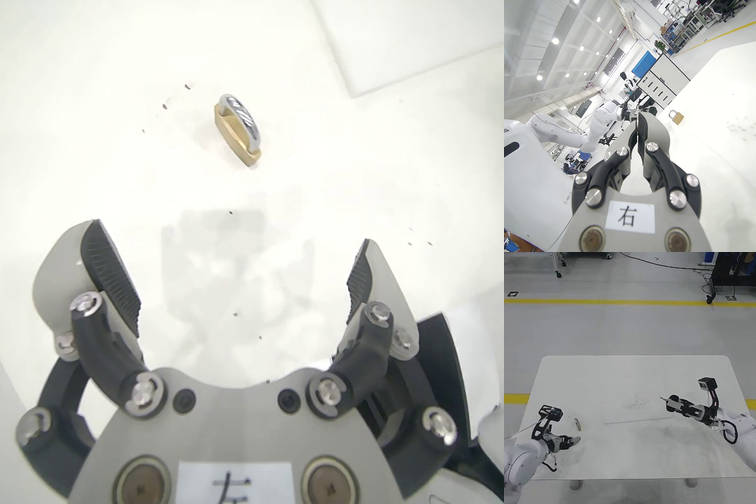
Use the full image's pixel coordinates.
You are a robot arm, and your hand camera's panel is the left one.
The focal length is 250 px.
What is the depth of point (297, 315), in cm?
22.4
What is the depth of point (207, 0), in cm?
18.9
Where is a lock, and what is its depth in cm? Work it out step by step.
Location: (237, 130)
Endpoints: (219, 99), (259, 158)
Size in the image = √((259 - 219)² + (158 - 99)²) = 71 px
Actual size ≈ 5.0 cm
Depth = focal length · actual size / size in the image = 250 · 5.0 / 71 = 17.6 cm
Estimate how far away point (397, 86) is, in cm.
20.7
